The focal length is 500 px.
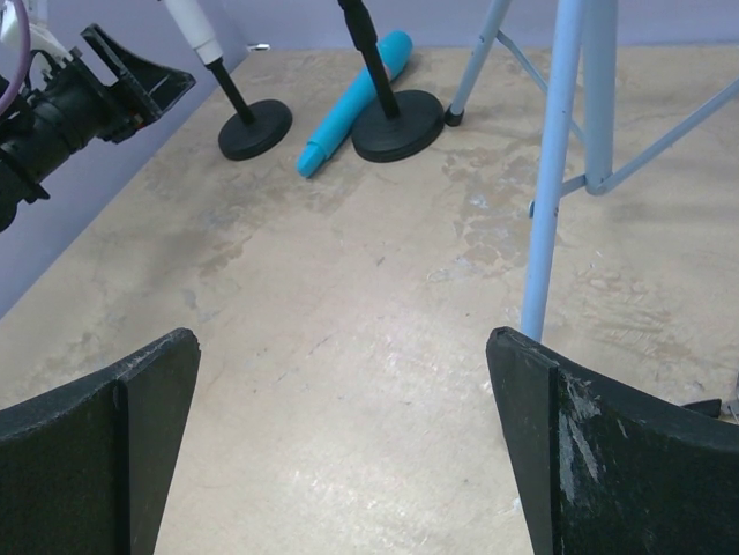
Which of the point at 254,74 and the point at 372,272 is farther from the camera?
the point at 254,74

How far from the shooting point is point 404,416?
1.238 feet

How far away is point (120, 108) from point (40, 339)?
0.301 meters

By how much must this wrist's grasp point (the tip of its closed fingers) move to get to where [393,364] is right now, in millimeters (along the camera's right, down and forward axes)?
(27, 53, 257)

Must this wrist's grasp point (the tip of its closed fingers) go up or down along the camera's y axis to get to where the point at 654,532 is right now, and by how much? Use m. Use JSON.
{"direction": "down", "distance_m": 0.018}

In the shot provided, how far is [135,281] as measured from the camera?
23.20 inches

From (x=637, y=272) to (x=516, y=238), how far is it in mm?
98

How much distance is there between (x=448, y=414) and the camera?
36.7 cm

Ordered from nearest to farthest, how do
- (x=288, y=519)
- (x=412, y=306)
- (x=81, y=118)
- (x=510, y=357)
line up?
1. (x=510, y=357)
2. (x=288, y=519)
3. (x=412, y=306)
4. (x=81, y=118)

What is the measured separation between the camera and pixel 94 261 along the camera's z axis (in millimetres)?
645

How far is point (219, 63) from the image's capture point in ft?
1.862

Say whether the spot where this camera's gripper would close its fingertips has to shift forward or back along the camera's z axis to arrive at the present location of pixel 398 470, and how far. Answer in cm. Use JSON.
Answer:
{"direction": "forward", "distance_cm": 20.6}

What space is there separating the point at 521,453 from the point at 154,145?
811 mm

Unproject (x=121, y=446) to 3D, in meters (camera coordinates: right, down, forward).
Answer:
(-0.049, 0.034, 0.097)

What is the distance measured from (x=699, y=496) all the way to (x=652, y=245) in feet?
1.241

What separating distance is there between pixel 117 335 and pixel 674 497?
0.575 metres

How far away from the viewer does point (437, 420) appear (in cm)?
36.8

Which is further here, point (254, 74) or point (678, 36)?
point (254, 74)

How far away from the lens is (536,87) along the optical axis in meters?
0.548

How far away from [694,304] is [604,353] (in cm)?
7.0

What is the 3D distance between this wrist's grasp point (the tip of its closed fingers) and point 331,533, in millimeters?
252

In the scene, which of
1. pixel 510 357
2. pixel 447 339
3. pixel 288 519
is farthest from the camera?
pixel 447 339

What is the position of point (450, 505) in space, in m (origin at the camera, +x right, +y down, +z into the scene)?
(0.054, 0.151, 0.330)

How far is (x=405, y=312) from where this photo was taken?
43.3 cm

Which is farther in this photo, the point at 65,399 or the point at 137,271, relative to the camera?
the point at 137,271

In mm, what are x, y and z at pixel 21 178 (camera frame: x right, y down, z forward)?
(-315, -89, 437)

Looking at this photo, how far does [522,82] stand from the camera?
1.841 feet
